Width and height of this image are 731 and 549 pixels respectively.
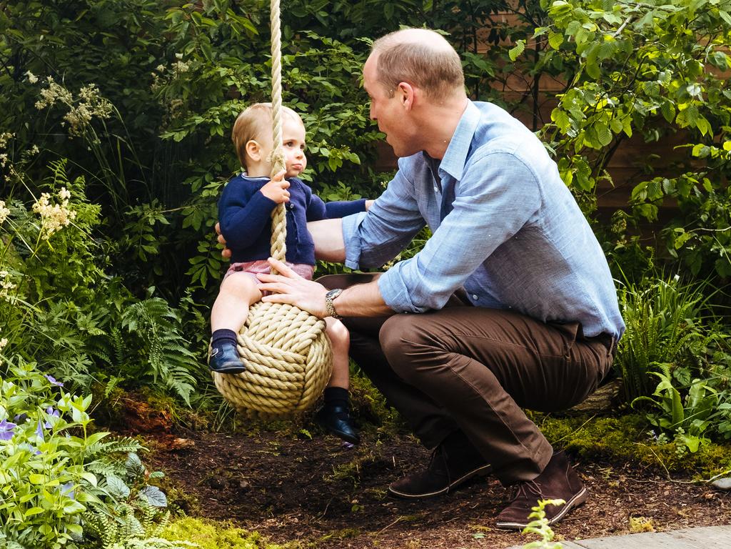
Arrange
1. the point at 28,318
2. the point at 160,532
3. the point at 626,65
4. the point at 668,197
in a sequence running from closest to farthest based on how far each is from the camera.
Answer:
the point at 160,532 → the point at 28,318 → the point at 626,65 → the point at 668,197

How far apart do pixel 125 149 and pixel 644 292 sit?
3.04 meters

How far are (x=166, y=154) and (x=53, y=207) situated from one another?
5.12 ft

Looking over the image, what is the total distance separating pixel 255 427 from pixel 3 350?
1.21 m

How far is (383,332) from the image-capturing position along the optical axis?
2.65m

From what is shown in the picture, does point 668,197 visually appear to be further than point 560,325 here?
Yes

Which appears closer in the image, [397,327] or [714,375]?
[397,327]

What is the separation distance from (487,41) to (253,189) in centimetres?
257

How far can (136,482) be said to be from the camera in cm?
264

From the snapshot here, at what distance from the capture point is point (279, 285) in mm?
2748

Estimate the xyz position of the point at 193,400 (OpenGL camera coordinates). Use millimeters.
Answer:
(-809, -593, -3887)

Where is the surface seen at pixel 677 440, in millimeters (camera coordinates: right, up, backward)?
(1202, -639, -3176)

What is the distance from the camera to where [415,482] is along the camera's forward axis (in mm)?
3035

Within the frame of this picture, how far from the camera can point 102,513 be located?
2229 millimetres

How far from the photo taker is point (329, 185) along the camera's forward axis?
4.60 m

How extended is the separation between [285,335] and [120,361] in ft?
4.34

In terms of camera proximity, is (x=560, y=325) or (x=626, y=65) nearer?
(x=560, y=325)

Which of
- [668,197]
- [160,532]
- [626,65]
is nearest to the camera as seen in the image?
[160,532]

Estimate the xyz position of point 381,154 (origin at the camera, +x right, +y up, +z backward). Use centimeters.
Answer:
(10, 73, -506)

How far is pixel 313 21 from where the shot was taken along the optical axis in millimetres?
4812

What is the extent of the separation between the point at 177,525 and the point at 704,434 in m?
2.07

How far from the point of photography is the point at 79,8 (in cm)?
479

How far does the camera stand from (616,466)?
3170 mm
